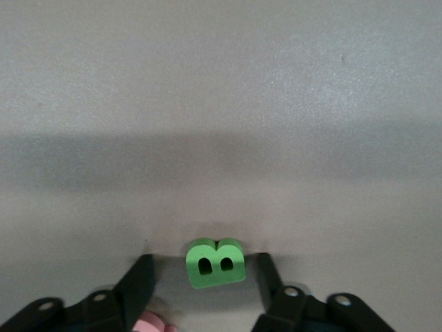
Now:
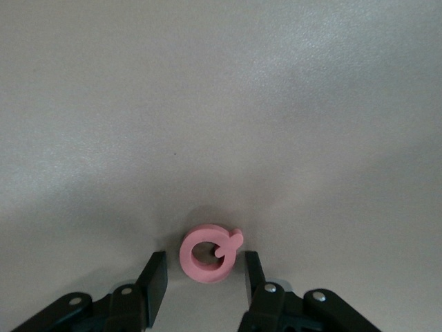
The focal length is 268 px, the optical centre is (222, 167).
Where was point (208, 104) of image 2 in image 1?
[196, 208]
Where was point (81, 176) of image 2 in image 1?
[43, 218]
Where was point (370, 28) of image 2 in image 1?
[368, 207]
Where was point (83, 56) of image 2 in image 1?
[94, 111]
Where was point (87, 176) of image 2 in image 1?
[49, 222]
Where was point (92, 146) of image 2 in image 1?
[66, 197]
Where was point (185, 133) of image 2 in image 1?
[163, 225]
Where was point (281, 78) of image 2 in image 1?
[272, 215]
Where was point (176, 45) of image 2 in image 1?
[190, 143]
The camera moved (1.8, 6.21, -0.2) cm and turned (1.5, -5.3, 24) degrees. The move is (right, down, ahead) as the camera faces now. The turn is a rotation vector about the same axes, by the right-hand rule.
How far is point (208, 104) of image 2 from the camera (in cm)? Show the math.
Same point in image 1: (196, 208)
Lens distortion: small
With the camera's turn undone = (196, 208) rotated by (-1.5, 5.3, -24) degrees = (240, 217)
Shift in y = 217 - 104 = 113 px
Pixels from centre = 217 - 167 = 50 px
Depth = (focal length * move down - pixels from centre * move ahead) / shift = (268 * 6.21 - 50 * (-0.2)) / 113 = (1664.28 - (-10)) / 113 = 1674.28 / 113 = 14.8 cm
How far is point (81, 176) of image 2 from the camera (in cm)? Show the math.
Same point in image 1: (43, 218)
Lens distortion: small
With the camera's turn undone = (43, 218) rotated by (-1.5, 5.3, -24) degrees = (110, 283)
Shift in y = 283 - 176 = 107 px
Pixels from centre = 283 - 167 = 116 px
Depth = (focal length * move down - pixels from centre * move ahead) / shift = (268 * 6.21 - 116 * (-0.2)) / 107 = (1664.28 - (-23.2)) / 107 = 1687.48 / 107 = 15.8 cm
